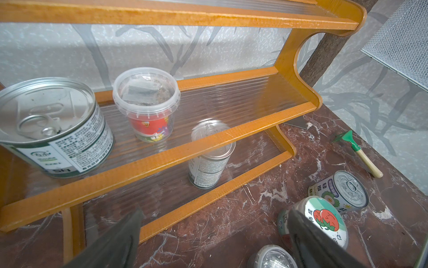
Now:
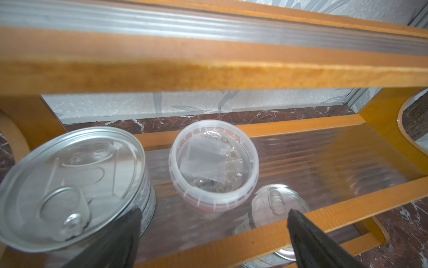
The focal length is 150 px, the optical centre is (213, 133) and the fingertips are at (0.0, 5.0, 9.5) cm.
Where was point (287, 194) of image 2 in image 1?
[217, 124]
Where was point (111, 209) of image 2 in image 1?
[75, 123]
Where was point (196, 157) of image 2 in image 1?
[134, 92]
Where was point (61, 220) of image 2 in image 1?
[38, 131]
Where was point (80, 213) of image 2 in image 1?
[52, 126]
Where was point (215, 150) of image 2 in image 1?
[149, 87]
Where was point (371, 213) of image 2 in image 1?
[267, 124]
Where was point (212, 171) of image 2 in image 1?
[146, 98]
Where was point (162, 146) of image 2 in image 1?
[112, 101]
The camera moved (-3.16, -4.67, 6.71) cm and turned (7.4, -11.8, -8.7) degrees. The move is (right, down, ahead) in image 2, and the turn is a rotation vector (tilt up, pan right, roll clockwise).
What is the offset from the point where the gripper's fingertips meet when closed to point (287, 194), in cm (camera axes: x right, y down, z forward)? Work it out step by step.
In image 1: (217, 124)
Lens distortion: small, but non-square pixels can throw off triangulation
Depth ~ 18.3 cm
Right of the camera ~ 9.0 cm
Down from the camera ~ 6.9 cm
Offset = (right, down, depth) - fingertips = (9.0, 6.9, 18.3) - (0.0, 5.0, 9.5) = (9.0, 1.9, 8.8) cm
Between the fingers? no
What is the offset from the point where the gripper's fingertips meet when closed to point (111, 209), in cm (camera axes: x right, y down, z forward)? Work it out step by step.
In image 1: (75, 123)
Lens distortion: small
Without the rotation = (75, 123) rotated by (-7.4, 11.8, 8.7) degrees = (125, 127)
Parallax in y = 127 - 209 = -82 px
Pixels from centre = 127 - 133 = -6 px
Depth = (focal length * move down - pixels from centre * move ahead) / parallax = (150 * (-4.67) - (-6) * 6.71) / (-82) = (-700.5 - (-40.26)) / (-82) = -660.24 / (-82) = 8.1 cm
Right of the camera ~ -5.5 cm
Down from the camera ~ 3.8 cm
Offset = (right, down, depth) - fingertips = (-5.5, 3.8, 8.1) - (0.0, 5.0, 9.5) = (-5.5, -1.2, -1.4) cm
Between the fingers? no
